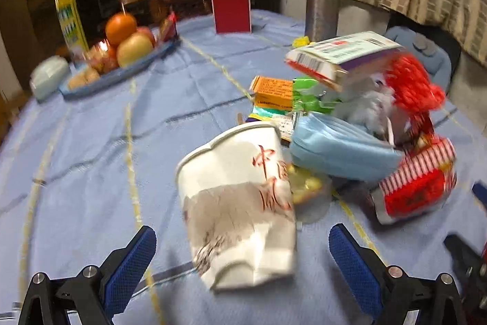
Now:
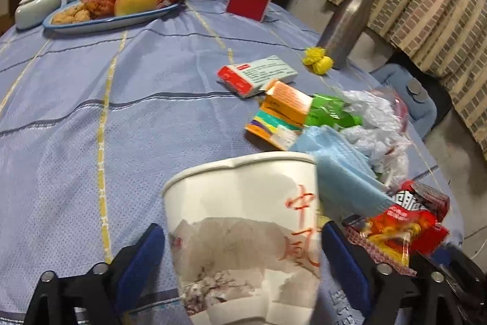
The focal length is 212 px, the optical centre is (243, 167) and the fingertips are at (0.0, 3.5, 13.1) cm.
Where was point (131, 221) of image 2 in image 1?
[160, 213]
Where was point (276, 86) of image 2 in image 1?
[260, 82]
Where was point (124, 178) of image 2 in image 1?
[151, 186]
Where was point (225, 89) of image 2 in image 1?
[223, 100]
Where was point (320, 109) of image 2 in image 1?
[301, 90]
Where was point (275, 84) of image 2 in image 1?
[259, 80]
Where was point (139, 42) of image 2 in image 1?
[147, 83]
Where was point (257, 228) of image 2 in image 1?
[239, 190]
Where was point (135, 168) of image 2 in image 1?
[159, 177]
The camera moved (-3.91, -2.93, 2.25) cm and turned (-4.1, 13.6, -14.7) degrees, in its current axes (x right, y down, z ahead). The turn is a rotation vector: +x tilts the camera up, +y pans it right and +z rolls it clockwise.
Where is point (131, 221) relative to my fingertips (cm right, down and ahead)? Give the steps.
In image 1: (160, 213)
Lens distortion: too large to triangulate
Depth ≈ 11.6 cm
Right of the camera ≈ -7.0 cm
Down from the camera ≈ 3.4 cm
Offset = (right, down, depth) - fingertips = (-7.0, 3.4, 11.6) - (0.0, 3.5, 13.1) = (-7.0, -0.1, -1.5) cm
Between the fingers? no
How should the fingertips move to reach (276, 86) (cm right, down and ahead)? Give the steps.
In image 1: (260, 82)
Lens distortion: small
Corrected for the turn = (260, 82) rotated by (4.1, -13.6, 14.7) degrees = (233, 65)
Disparity in x = 233 - 276 = -43 px
Pixels from centre = 233 - 243 = -10 px
Depth = (focal length · move right - pixels from centre · move ahead) / disparity = (212 · (-3.91) - (-10) · 2.25) / (-43) = (-828.92 - (-22.5)) / (-43) = -806.42 / (-43) = 18.8 cm
Right of the camera ≈ 3.2 cm
Down from the camera ≈ -7.6 cm
Offset = (right, down, depth) - fingertips = (3.2, -7.6, 18.8) - (0.0, 3.5, 13.1) = (3.2, -11.1, 5.7) cm
Between the fingers? no
